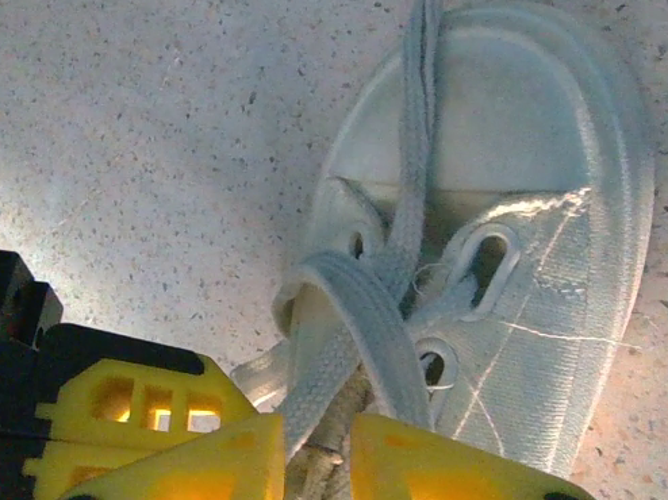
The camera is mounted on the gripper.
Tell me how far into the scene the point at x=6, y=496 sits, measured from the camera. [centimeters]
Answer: 10.6 centimeters or so.
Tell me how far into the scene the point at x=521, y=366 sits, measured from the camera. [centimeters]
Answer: 12.3 centimeters or so.
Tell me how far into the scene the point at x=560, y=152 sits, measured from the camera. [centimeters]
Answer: 12.1 centimeters or so.
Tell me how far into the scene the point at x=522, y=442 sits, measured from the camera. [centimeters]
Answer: 12.2 centimeters or so.
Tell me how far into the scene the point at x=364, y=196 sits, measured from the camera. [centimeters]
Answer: 14.7 centimeters or so.
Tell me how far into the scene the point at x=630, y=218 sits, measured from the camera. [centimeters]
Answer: 12.4 centimeters or so.
